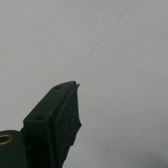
Q: dist pixel <87, 48> to pixel <132, 31>? Give it in centimetres.
A: 4.8
Q: From the camera's point of view, is pixel <122, 167> or pixel <105, 4> farther away?
A: pixel <105, 4>
Q: Is it pixel <132, 31> or pixel <21, 18> that's farther from the camera?
A: pixel <21, 18>
